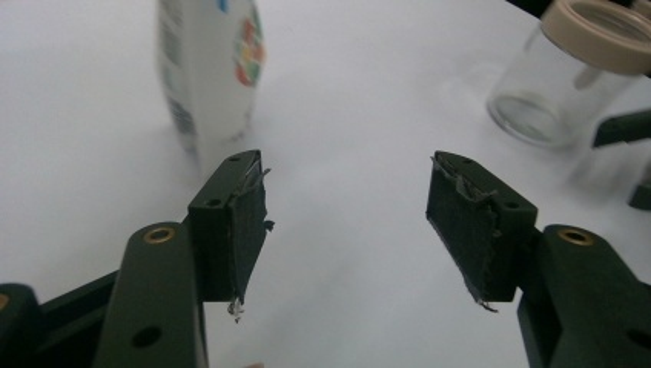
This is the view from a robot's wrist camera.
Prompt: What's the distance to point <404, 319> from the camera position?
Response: Approximately 17.1cm

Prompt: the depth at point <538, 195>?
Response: Approximately 24.7cm

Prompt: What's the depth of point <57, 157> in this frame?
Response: Approximately 19.3cm

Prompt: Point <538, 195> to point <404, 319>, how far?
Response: Approximately 15.3cm

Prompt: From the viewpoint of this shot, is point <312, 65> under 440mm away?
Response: Yes

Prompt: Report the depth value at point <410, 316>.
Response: Approximately 17.3cm

